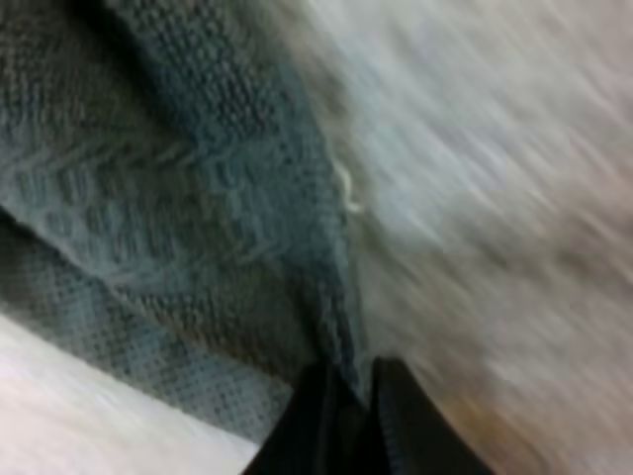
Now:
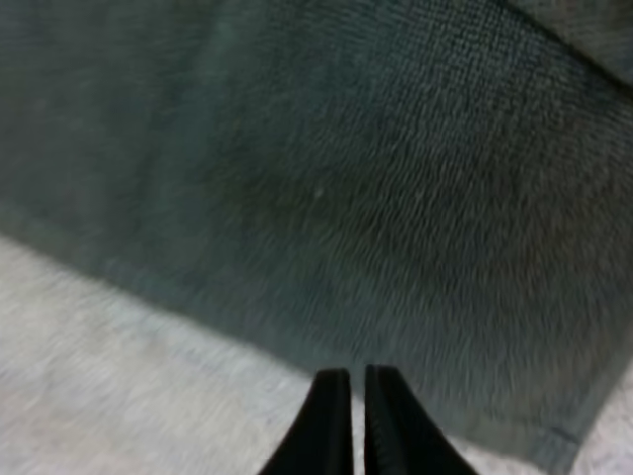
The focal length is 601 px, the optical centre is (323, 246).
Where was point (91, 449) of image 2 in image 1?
out of view
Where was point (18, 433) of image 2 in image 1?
out of view
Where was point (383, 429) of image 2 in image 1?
on the gripper
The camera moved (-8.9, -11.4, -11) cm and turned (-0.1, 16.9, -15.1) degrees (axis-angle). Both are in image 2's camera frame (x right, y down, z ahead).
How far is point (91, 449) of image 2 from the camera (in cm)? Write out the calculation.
Match in image 1: out of view, so can't triangulate
Depth by eye: about 22.3 cm
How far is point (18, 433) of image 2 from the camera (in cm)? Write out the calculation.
Match in image 1: out of view, so can't triangulate
Depth by eye: about 22.9 cm
